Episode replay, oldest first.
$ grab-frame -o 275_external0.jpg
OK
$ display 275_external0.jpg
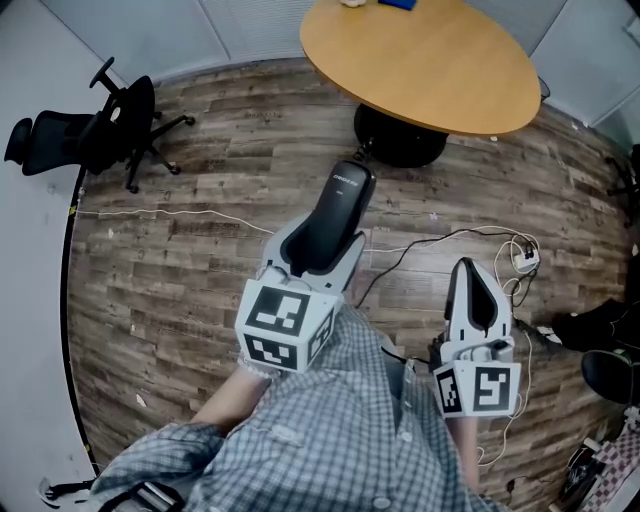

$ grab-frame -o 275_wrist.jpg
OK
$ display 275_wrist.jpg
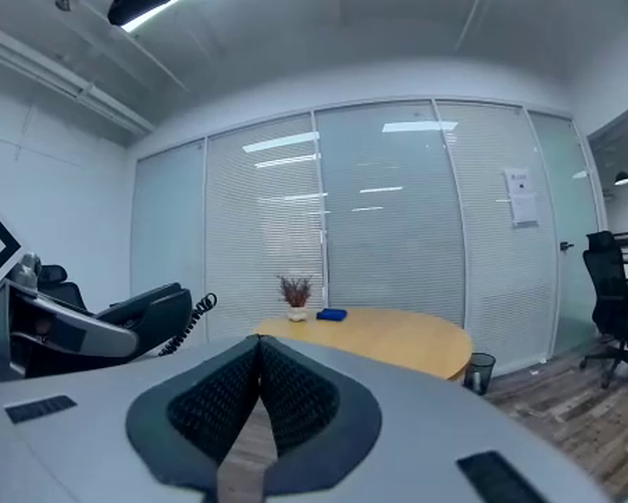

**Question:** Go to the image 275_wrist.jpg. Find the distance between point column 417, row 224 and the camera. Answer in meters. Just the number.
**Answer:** 1.5

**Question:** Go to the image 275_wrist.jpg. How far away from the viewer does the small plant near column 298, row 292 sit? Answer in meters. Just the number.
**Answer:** 1.1

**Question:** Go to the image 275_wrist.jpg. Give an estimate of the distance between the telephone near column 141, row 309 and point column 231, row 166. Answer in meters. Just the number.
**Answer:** 1.8

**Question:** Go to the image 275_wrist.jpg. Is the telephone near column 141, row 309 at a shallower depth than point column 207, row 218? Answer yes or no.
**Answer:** yes

